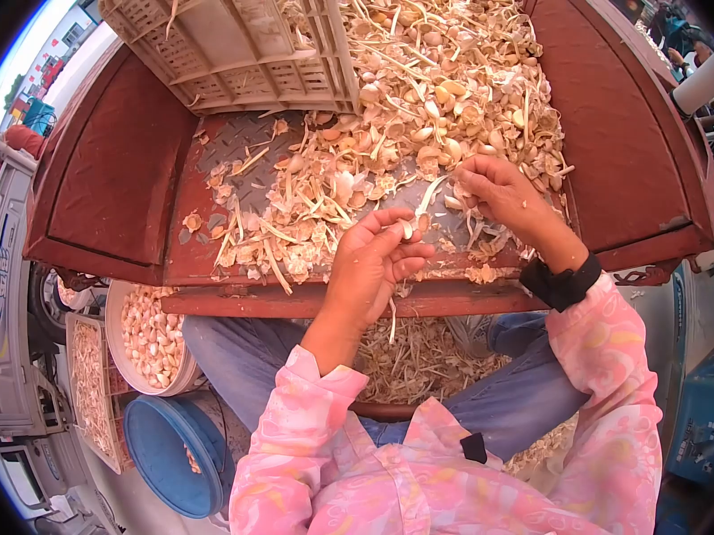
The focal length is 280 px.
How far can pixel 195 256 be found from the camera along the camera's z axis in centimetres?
33.9

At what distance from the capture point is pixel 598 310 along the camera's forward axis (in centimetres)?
18.1

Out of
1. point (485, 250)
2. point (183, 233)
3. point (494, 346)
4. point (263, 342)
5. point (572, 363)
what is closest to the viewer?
point (572, 363)

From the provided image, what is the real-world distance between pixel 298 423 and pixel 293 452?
35 mm

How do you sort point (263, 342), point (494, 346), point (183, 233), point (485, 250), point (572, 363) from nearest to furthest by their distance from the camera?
point (572, 363) → point (485, 250) → point (183, 233) → point (263, 342) → point (494, 346)

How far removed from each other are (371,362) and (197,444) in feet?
1.496

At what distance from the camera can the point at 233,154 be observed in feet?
1.213

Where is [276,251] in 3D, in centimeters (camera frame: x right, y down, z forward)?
(-9.8, -2.0, 32.4)

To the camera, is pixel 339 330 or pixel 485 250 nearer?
pixel 339 330

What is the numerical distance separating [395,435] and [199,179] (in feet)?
1.605

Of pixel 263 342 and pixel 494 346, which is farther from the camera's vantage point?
pixel 494 346

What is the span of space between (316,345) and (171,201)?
325mm

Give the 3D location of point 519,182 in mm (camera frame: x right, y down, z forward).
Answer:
(152, -81, 216)

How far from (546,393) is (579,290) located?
0.463ft

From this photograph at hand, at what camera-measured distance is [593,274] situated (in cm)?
18.4

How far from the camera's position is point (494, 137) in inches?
11.54

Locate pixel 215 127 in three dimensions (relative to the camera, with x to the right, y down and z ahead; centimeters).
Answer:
(-24.7, -24.6, 38.6)

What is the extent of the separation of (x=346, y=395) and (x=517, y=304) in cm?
24.7

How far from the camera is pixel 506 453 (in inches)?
10.86

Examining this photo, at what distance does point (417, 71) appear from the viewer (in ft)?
0.966

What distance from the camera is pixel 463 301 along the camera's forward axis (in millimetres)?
320

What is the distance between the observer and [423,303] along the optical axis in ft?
1.059

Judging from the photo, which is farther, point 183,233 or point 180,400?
point 180,400
